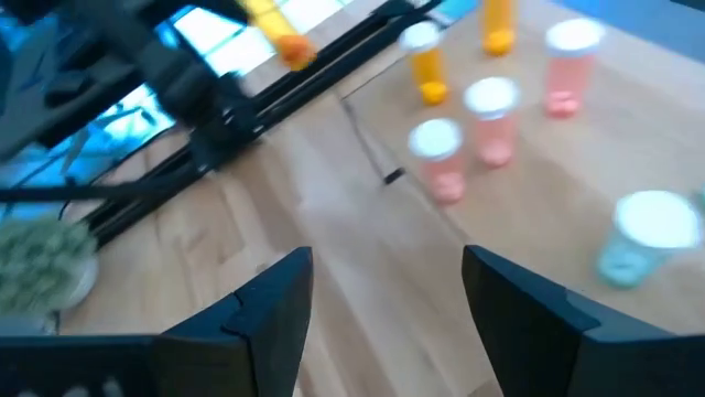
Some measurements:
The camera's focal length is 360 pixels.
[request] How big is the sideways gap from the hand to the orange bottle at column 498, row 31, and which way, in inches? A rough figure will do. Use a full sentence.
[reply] The lateral offset of the orange bottle at column 498, row 31 from the gripper fingertips is 4 in to the right.
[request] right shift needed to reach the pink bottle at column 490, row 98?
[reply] yes
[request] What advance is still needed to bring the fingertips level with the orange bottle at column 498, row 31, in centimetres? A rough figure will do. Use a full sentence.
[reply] Along where the gripper points, the separation between its tips and the orange bottle at column 498, row 31 is 22 cm.
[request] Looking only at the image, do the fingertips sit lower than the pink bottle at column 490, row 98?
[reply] Yes.
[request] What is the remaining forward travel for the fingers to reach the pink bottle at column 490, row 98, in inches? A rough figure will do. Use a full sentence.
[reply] Along the gripper's pointing direction, the pink bottle at column 490, row 98 lies ahead of the fingertips by 5 in.
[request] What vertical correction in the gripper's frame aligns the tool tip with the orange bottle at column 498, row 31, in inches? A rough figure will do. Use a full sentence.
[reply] The up/down move of the end effector in its own frame that lines it up with the orange bottle at column 498, row 31 is 3 in up.
